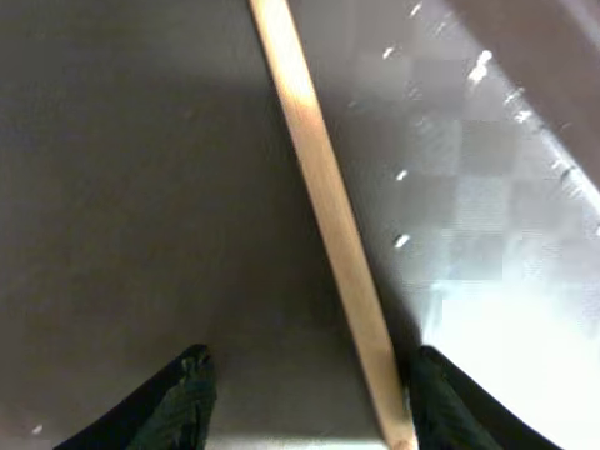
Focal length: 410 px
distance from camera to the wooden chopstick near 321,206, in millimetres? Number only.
88
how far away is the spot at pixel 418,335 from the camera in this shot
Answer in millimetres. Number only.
91
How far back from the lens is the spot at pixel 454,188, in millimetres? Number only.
86
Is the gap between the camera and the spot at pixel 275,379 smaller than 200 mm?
Yes.
